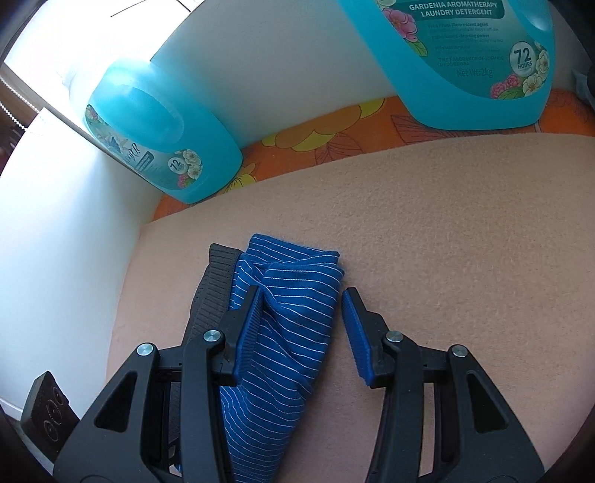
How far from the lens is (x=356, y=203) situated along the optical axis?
14.9 cm

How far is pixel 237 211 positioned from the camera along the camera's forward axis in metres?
0.22

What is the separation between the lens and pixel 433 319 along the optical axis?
91 mm

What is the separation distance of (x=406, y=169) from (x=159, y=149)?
248 mm

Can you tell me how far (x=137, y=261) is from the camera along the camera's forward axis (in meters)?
0.35

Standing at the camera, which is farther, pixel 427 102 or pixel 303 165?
pixel 303 165

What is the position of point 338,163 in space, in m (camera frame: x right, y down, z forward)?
(0.032, -0.056, 0.175)

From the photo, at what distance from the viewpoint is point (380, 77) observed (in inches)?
6.65

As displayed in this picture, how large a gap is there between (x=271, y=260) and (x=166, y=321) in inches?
6.35

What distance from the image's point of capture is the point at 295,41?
15.0 cm

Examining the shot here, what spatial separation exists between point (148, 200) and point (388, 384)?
0.53 meters

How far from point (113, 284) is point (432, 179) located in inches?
20.80

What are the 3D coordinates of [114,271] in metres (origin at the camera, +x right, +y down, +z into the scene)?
(-0.374, 0.074, 0.350)

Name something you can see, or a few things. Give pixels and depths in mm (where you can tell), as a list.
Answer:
- orange flowered cloth (334, 130): 206 mm
- white side wall (56, 278)

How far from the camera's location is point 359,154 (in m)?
0.17

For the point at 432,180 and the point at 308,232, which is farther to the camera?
the point at 308,232

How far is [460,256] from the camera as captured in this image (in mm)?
97

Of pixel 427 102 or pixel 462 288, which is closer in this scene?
pixel 462 288
